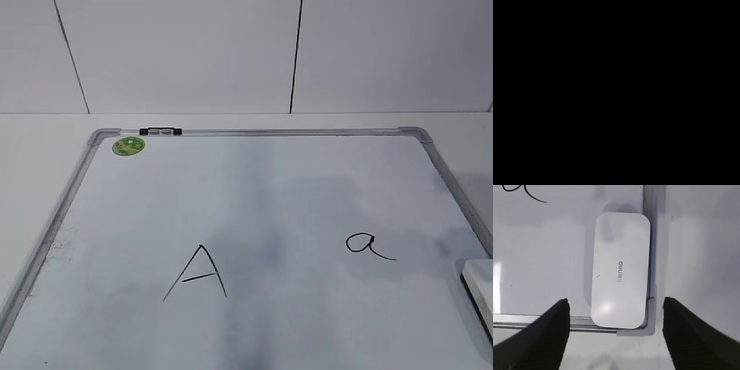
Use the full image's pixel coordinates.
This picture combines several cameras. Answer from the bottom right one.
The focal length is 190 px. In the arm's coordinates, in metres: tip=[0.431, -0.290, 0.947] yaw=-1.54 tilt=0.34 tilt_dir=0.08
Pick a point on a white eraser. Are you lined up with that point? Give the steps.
White eraser: at (620, 270)
Spot straight below the gripper: (615, 286)
Gap right in the picture ≈ 0.006 m
Gap up in the picture ≈ 0.018 m
Picture right, in the arm's axes = (cos(yaw), sin(yaw)) = (cos(-1.54), sin(-1.54)) = (0.031, -1.000)
Picture up, in the arm's axes = (-sin(yaw), cos(yaw)) = (1.000, 0.031)
Move = gap right × picture right + gap up × picture up = 0.006 × (0.031, -1.000) + 0.018 × (1.000, 0.031) = (0.018, -0.005) m
Target = tip + move = (0.431, -0.290) + (0.018, -0.005) = (0.449, -0.295) m
Distance to move = √(0.018² + (-0.005)²) = 0.019 m
Lined up (within 0.02 m)? 0.019 < 0.02, so yes
